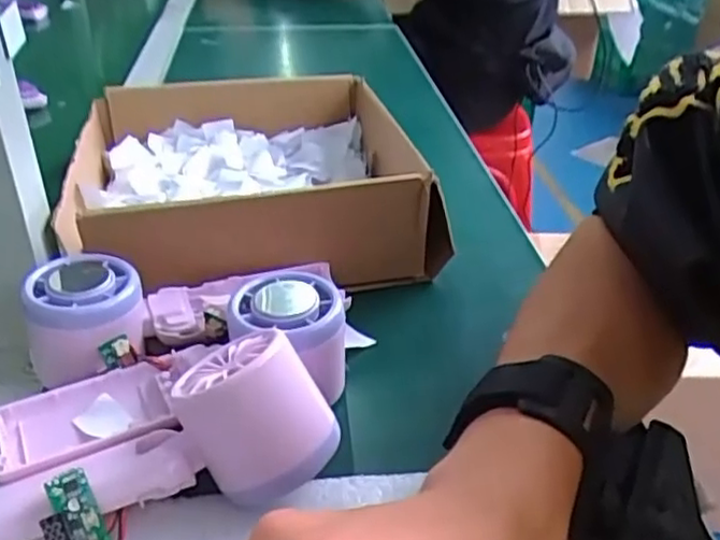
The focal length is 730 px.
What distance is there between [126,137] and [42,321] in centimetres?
22.2

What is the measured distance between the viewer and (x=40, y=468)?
301mm

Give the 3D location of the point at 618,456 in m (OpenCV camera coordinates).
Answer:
(0.098, 0.071, 0.275)

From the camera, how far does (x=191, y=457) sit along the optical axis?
0.297 m

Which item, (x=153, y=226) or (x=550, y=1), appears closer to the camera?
(x=153, y=226)

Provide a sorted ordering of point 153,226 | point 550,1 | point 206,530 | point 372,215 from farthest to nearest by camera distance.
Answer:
point 550,1, point 372,215, point 153,226, point 206,530

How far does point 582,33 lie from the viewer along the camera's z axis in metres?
1.925

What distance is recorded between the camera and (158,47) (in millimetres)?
976

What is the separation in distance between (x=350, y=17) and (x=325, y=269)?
22.79 inches

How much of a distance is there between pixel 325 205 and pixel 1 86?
176mm

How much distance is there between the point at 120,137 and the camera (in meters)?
0.541

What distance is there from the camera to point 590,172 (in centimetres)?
250.1

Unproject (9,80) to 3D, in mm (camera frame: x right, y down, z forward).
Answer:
(-172, -93, 357)

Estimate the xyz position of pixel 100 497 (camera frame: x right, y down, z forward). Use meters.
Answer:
(-0.099, 0.087, 0.277)

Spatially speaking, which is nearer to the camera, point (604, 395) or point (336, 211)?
point (604, 395)

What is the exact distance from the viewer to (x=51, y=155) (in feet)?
2.457

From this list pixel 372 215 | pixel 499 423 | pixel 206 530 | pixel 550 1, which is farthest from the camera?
pixel 550 1

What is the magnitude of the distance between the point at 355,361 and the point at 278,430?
0.099 m

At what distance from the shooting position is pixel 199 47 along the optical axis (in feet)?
3.197

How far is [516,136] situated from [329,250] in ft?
3.765

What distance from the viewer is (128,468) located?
28.6 cm

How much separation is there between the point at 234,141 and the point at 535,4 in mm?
1041

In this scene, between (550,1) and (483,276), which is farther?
(550,1)
